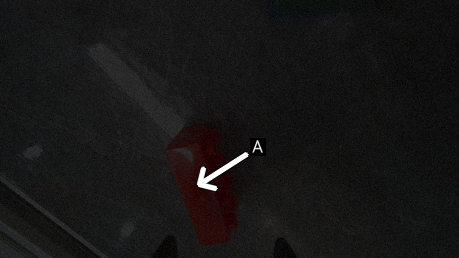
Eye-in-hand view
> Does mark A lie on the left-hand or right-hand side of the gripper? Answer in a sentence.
For mark A, it's left.
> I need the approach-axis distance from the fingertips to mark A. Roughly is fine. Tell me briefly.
About 2 centimeters.
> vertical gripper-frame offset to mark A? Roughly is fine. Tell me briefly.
2 centimeters up.
